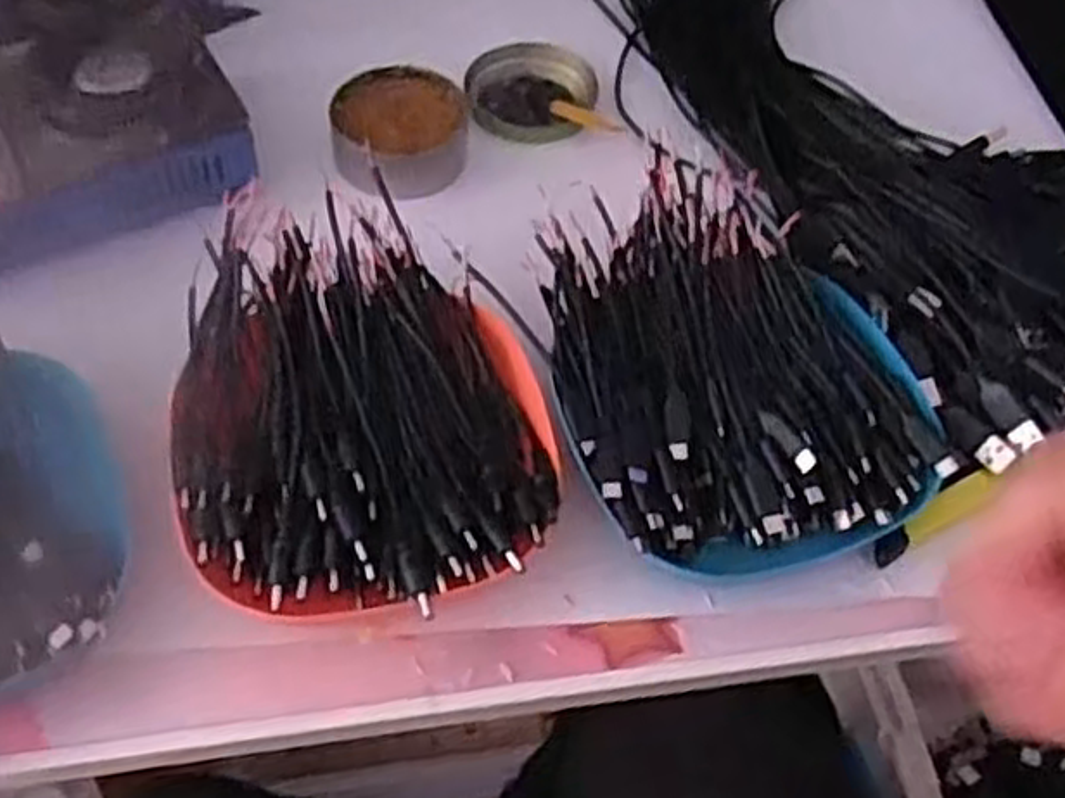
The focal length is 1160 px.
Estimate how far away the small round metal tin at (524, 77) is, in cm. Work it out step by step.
Opposite edges: (463, 88), (598, 88)
True span ≈ 7.0 cm
Span in pixels = 598 - 463 = 135 px
Distance from the camera = focal length · true span / span in pixels = 1160 · 7.0 / 135 = 60.1 cm
